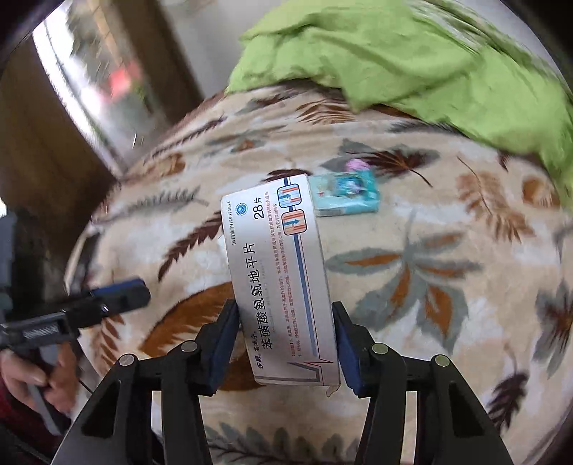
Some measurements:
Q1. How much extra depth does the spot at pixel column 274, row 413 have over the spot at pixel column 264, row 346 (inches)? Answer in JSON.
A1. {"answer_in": 1.2}

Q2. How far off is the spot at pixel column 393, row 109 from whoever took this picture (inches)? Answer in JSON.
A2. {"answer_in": 13.8}

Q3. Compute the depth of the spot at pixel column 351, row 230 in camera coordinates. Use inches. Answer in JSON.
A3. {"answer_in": 8.9}

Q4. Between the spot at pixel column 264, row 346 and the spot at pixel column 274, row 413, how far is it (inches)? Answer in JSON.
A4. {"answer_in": 3.4}

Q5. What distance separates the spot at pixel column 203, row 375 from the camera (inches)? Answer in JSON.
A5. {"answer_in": 2.7}

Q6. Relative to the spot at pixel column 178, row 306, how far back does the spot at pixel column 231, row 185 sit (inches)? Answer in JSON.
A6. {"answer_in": 3.7}

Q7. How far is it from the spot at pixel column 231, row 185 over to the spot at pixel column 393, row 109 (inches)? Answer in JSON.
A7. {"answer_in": 14.4}

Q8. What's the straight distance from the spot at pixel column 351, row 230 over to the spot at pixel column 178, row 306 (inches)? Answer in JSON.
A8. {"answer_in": 7.9}

